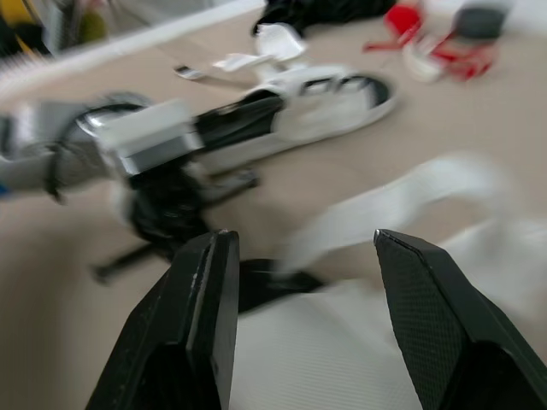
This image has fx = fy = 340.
- From the spot at x=172, y=146, how far is the spot at x=67, y=180? Use millimetres. Roughly is fine.
- Somewhere around 118 millimeters.
- nearer the camera? the spot at x=135, y=205 or the spot at x=273, y=89
- The closer one is the spot at x=135, y=205.
- Along the viewing direction, how far away is the spot at x=172, y=146? Use millimetres. Roughly is fine.
- 196 millimeters from the camera.
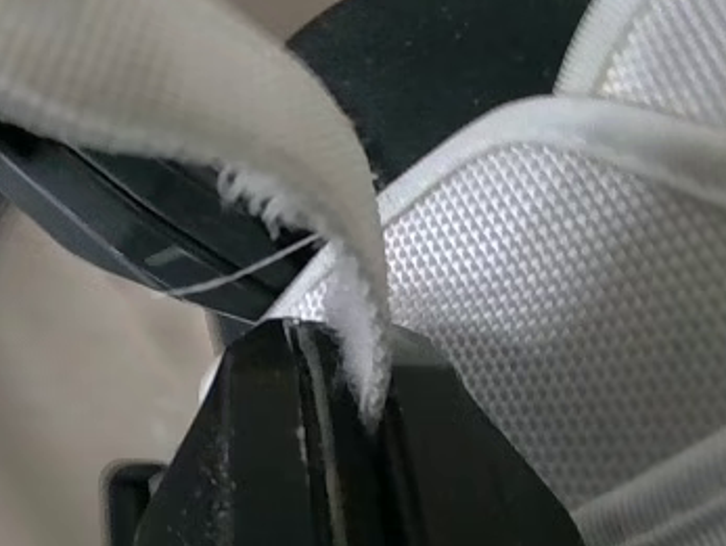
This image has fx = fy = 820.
- From the spot at x=494, y=360, how far is the spot at x=201, y=507? Use millimetres. Roughly is fine.
- Somewhere around 46 millimeters.
- nearer the camera? the spot at x=203, y=444 or the spot at x=517, y=97
- The closer one is the spot at x=203, y=444.
- Along the viewing direction, how far away is the spot at x=628, y=455? Use millimetres. Roughly is fine.
- 87 millimeters from the camera.
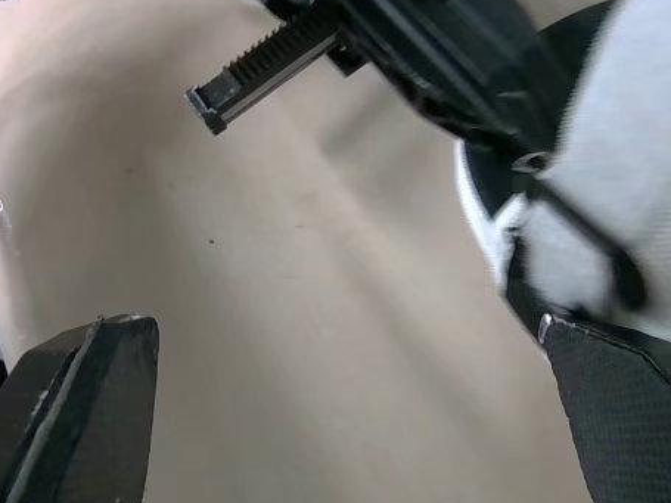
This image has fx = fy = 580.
- From the spot at x=429, y=89, how far is the spot at x=595, y=205? Use millimetres. Roughly is fine.
- Somewhere around 52 millimeters.
- nearer the camera? the spot at x=233, y=354 or the spot at x=656, y=223
- The closer one is the spot at x=656, y=223.
- Along the viewing direction, how far away is the spot at x=600, y=64? Use millimetres. Roughly is fine.
- 91 millimeters from the camera.
